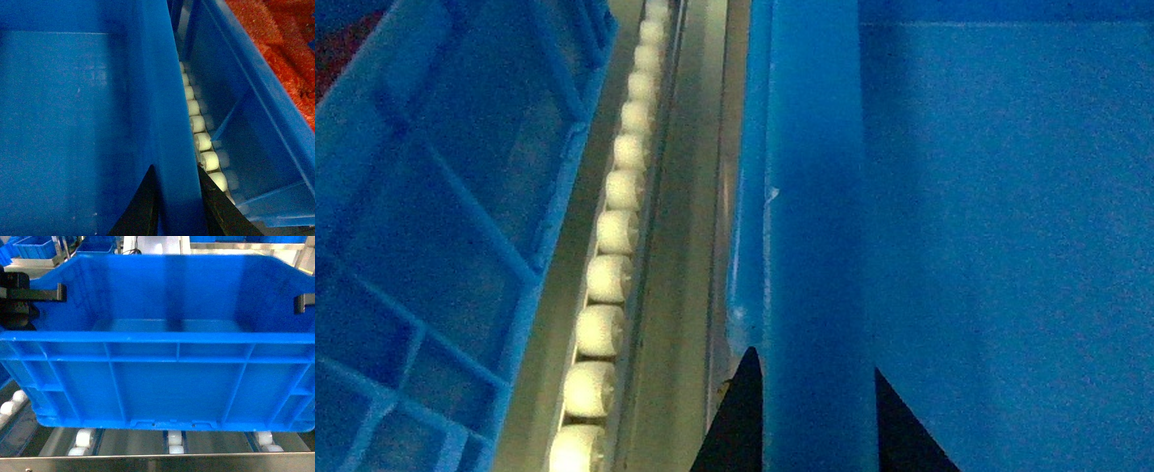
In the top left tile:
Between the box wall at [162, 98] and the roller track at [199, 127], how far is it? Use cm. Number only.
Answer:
23.5
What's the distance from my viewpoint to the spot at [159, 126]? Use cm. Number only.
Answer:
8.1
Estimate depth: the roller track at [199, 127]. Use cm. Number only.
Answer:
31.1
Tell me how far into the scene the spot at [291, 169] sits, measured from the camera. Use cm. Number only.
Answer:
14.4
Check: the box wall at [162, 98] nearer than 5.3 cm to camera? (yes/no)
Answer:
no
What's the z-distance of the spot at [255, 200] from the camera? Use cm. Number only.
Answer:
23.8
